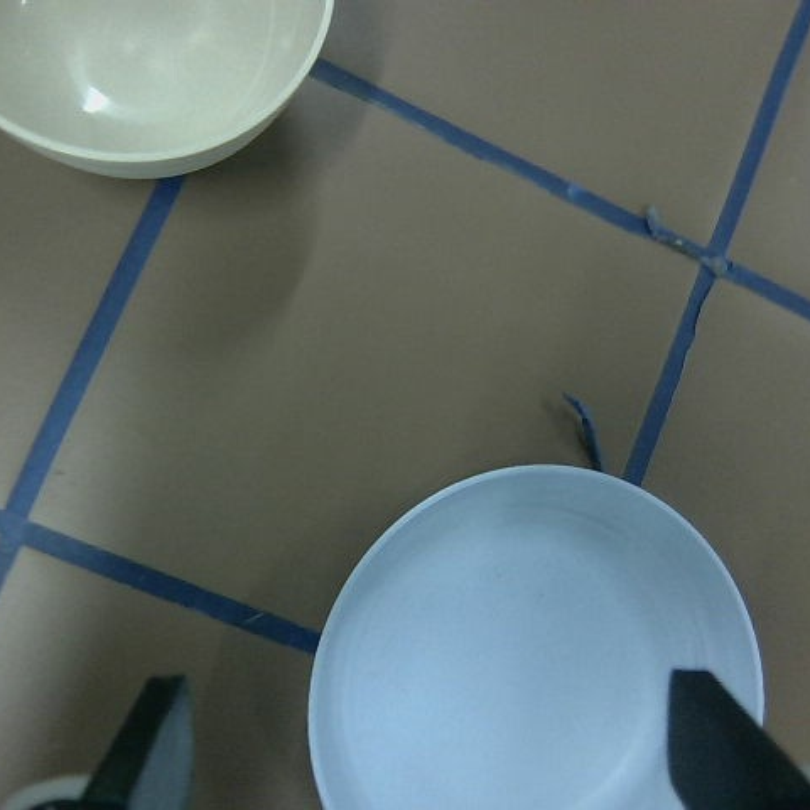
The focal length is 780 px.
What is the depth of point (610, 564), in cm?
35.8
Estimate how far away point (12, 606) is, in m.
0.315
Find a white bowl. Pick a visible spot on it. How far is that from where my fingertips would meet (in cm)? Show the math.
Where the fingertips would meet: pixel (423, 688), depth ≈ 16.0 cm
White bowl: pixel (505, 640), depth ≈ 34.9 cm
Ahead = object depth - fingertip depth = 34.9 - 16.0 = 18.9 cm
Right of the fingertips ≈ 5.1 cm
Down from the fingertips ≈ 4.6 cm
Straight-line distance = √(ahead² + right² + down²) = √(18.9² + 5.1² + 4.6²) = 20.1 cm
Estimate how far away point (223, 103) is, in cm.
32.0
